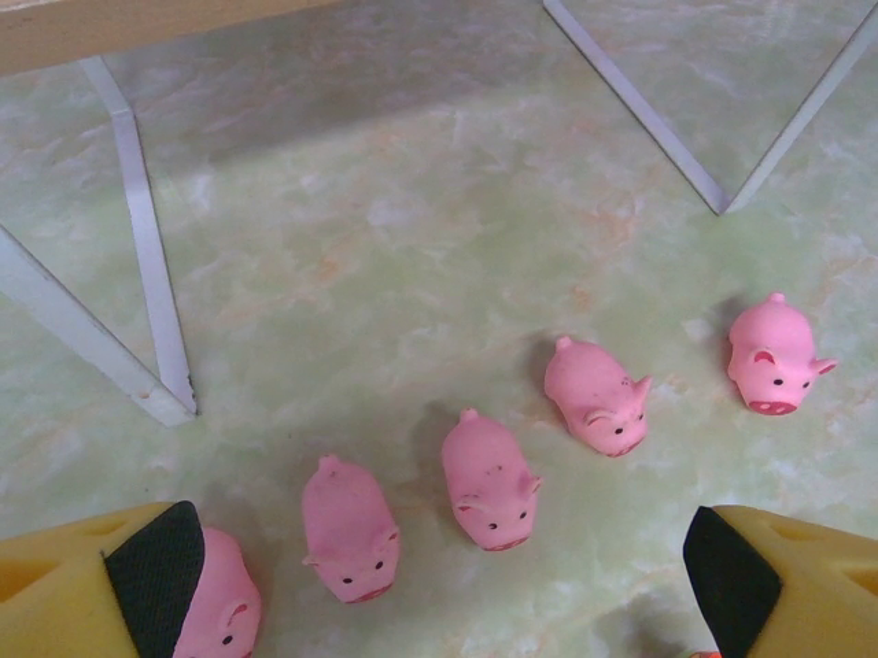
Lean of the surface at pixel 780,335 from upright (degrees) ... 83 degrees
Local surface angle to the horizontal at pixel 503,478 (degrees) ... 8 degrees
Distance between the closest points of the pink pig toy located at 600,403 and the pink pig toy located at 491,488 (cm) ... 2.4 centimeters
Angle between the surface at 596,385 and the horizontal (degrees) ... 7 degrees
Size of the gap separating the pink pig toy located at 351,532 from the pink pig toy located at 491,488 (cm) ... 2.0 centimeters
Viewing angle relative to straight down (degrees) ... 28 degrees
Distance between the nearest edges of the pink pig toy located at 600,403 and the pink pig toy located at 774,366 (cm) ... 4.4 centimeters
